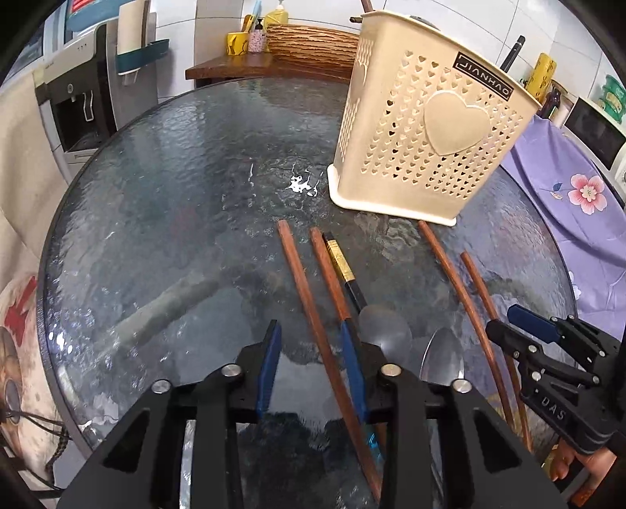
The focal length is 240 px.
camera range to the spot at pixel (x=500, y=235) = 23.5 cm
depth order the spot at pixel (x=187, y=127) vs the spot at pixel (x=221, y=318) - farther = the spot at pixel (x=187, y=127)
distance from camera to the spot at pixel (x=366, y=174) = 16.9 cm
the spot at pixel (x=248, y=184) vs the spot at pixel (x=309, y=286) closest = the spot at pixel (x=309, y=286)
